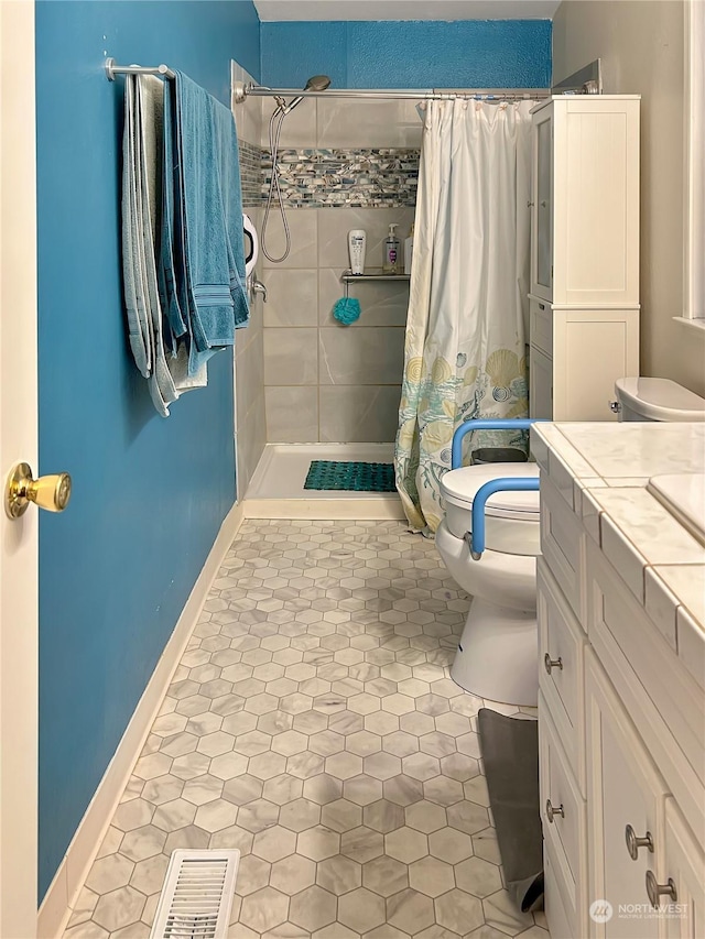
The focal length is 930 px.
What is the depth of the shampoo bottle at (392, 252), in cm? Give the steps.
Edge pixels: (392, 223), (390, 274)
Actual span ≈ 25.1 cm
Span in the image = √((392 − 390)² + (274 − 223)²) = 51 px
Depth = focal length × actual span ÷ span in the image = 930 × 25.1 ÷ 51 = 457.7 cm
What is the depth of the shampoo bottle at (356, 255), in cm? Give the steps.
Edge pixels: (356, 229), (356, 275)
Actual span ≈ 22.8 cm
Span in the image = 275 − 229 = 46 px
Depth = focal length × actual span ÷ span in the image = 930 × 22.8 ÷ 46 = 461.0 cm
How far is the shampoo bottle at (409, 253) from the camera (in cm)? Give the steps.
Edge pixels: (411, 224), (407, 275)
Actual span ≈ 23.3 cm
Span in the image = √((411 − 407)² + (275 − 224)²) = 51 px
Depth = focal length × actual span ÷ span in the image = 930 × 23.3 ÷ 51 = 424.9 cm
